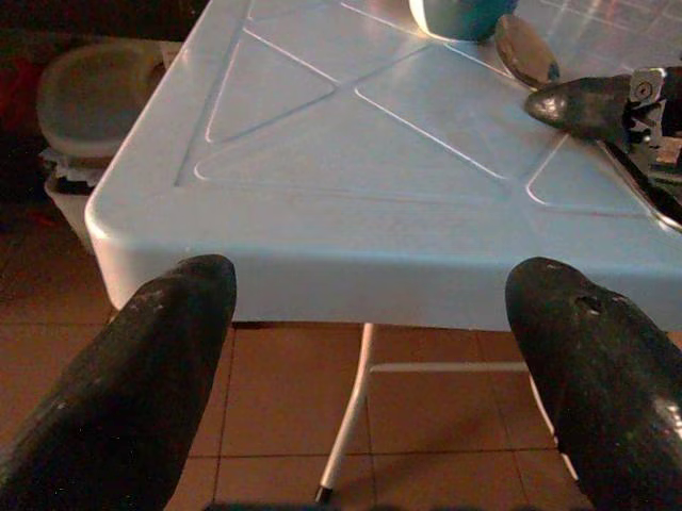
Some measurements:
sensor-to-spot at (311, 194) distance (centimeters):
17.4
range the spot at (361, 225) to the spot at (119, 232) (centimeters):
8.6
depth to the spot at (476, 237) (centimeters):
16.9
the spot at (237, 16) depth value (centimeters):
29.7
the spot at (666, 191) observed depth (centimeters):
19.5
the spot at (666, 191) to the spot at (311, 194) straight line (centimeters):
16.0
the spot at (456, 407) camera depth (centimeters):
86.9
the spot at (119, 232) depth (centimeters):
14.7
